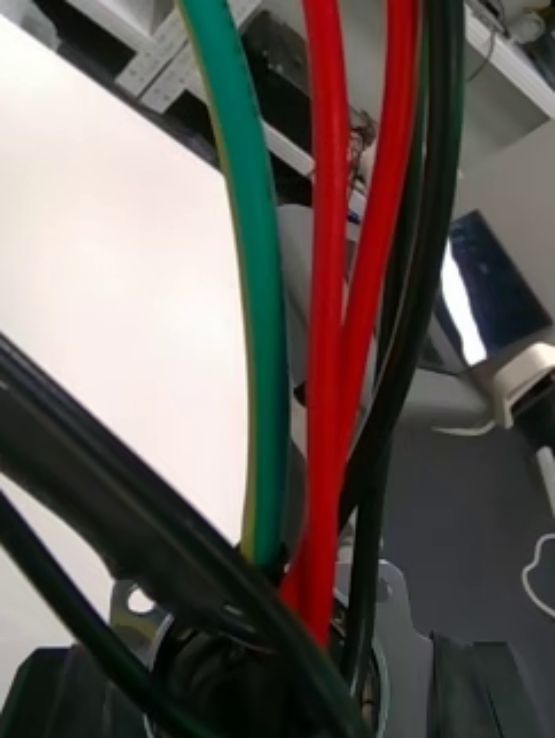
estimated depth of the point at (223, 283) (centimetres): 81.9
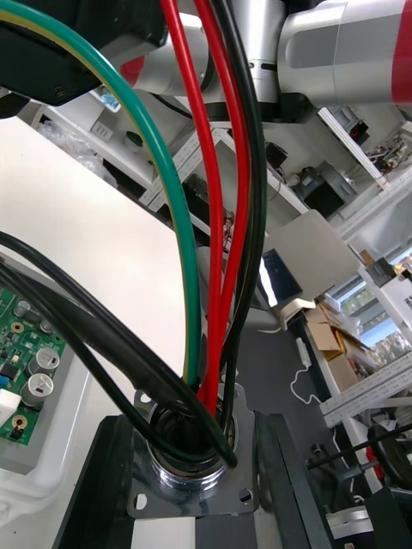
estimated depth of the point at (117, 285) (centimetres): 62.5
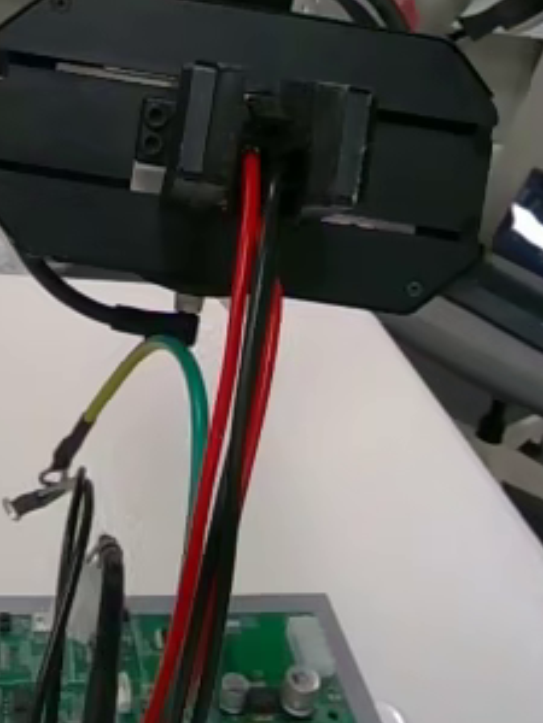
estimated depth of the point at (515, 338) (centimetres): 168.0
